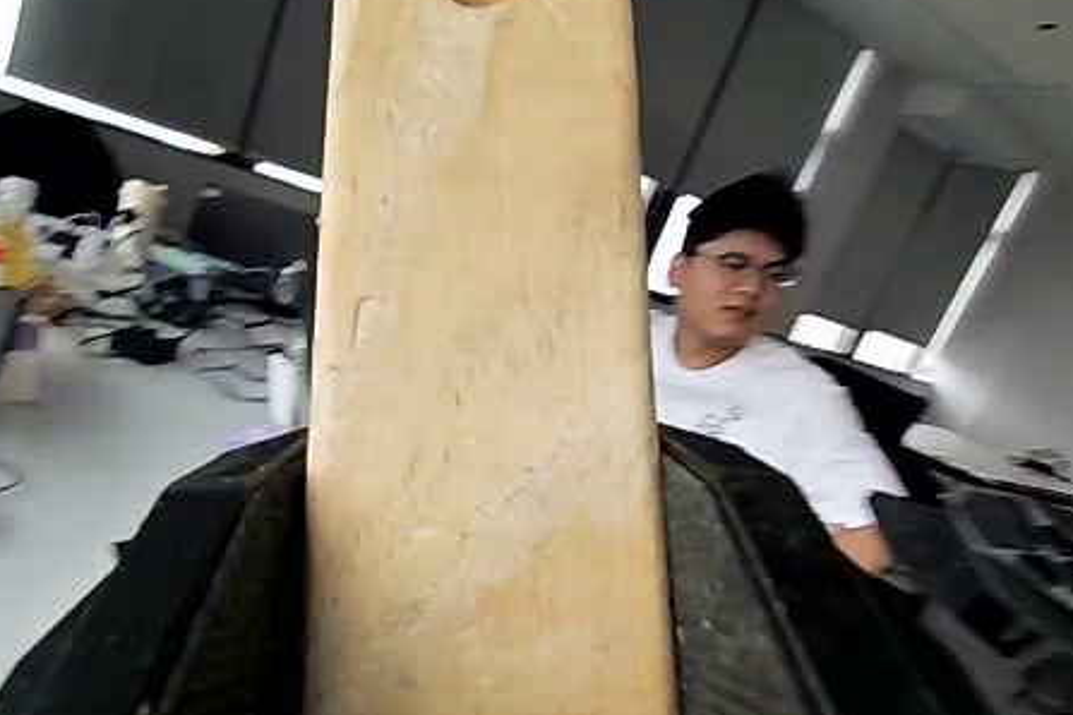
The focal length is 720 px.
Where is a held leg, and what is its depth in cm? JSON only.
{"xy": [483, 202], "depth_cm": 8.8}
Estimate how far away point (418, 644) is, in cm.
7.7
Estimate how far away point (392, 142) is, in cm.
9.0
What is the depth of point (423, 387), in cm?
8.3
